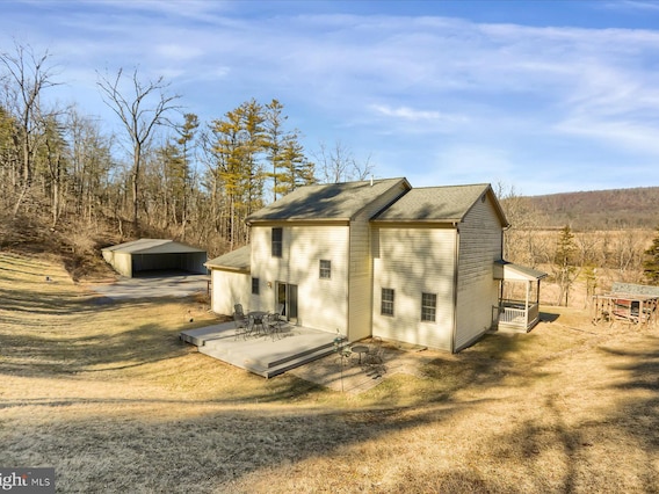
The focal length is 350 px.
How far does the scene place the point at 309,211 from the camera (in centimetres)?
1615

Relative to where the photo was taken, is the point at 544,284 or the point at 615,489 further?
the point at 544,284

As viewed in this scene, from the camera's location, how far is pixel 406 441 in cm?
620

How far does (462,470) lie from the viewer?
521cm

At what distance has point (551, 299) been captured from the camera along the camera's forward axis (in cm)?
3435

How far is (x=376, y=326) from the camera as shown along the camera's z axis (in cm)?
1543

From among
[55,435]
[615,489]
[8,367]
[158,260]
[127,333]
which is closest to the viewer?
[615,489]

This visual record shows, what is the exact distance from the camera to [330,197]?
17595 mm

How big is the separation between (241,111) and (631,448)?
41639mm

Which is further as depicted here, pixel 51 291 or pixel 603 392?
pixel 51 291

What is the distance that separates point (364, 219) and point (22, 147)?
43176 millimetres

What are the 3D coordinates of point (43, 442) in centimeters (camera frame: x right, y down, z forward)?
(-415, 285, 536)

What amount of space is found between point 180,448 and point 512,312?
15.8 meters

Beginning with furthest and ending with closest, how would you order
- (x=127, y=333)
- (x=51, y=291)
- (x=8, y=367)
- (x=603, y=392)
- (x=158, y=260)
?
1. (x=158, y=260)
2. (x=51, y=291)
3. (x=127, y=333)
4. (x=8, y=367)
5. (x=603, y=392)

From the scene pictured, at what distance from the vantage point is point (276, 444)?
19.7 ft

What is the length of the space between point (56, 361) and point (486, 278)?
54.3 ft

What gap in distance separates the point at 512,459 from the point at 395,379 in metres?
5.80

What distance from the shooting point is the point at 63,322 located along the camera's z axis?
15774 mm

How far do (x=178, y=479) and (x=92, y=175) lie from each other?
54759 mm

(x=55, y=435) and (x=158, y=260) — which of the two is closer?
(x=55, y=435)

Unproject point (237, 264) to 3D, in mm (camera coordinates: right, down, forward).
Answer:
(-4779, 939, 18781)

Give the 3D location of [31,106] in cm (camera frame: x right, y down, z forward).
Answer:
(-2905, -1381, 3615)

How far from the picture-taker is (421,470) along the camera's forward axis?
5.24m
